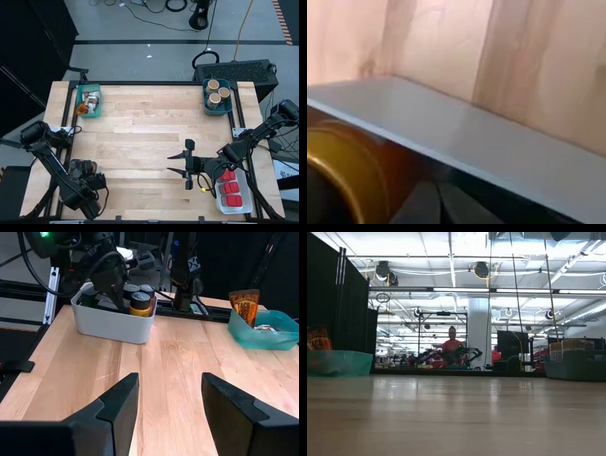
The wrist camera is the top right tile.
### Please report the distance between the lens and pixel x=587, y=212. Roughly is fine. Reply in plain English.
The camera's distance to pixel x=587, y=212 comes out to 11 cm.

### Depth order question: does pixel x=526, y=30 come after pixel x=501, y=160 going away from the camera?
Yes.

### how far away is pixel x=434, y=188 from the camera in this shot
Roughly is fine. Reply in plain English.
Along the camera's viewing axis, pixel x=434, y=188 is 10 cm out.

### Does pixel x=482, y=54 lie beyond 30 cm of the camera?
No.

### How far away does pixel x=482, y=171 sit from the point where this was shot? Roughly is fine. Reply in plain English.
Pixel x=482, y=171 lies at roughly 11 cm from the camera.

